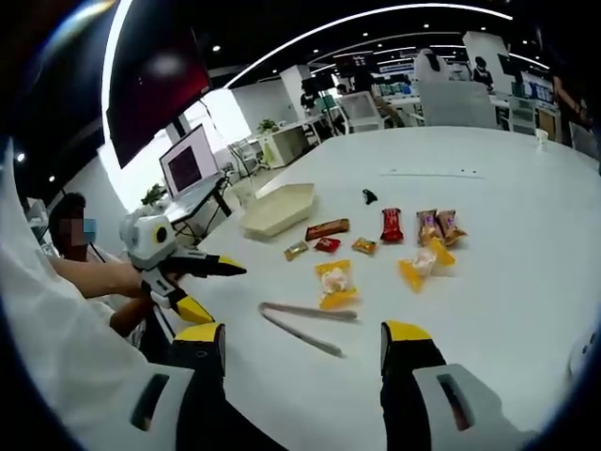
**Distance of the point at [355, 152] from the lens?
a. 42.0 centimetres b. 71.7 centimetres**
b.

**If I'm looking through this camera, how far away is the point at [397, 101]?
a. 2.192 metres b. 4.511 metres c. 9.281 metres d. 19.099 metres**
a.

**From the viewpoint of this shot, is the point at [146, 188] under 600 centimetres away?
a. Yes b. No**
a.

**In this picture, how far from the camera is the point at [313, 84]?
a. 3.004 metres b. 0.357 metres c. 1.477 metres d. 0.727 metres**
a.

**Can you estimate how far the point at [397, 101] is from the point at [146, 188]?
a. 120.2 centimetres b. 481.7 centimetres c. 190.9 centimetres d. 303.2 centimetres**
b.

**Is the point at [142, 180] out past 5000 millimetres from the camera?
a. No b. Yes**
a.

